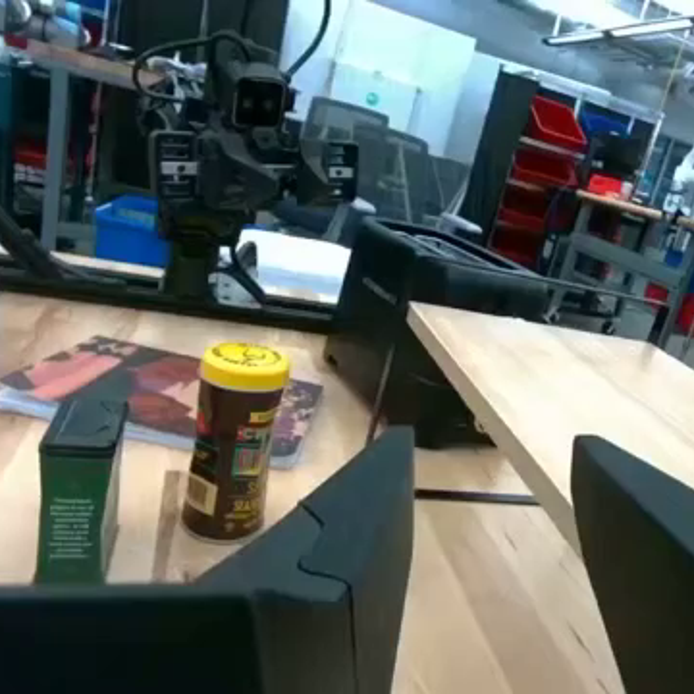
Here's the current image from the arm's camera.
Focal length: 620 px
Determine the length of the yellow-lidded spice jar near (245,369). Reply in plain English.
The overall length of the yellow-lidded spice jar near (245,369) works out to 4.6 inches.
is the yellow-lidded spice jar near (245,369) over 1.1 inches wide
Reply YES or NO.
YES
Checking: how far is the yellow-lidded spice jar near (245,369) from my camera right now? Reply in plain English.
The yellow-lidded spice jar near (245,369) sits 13.2 inches from the camera.
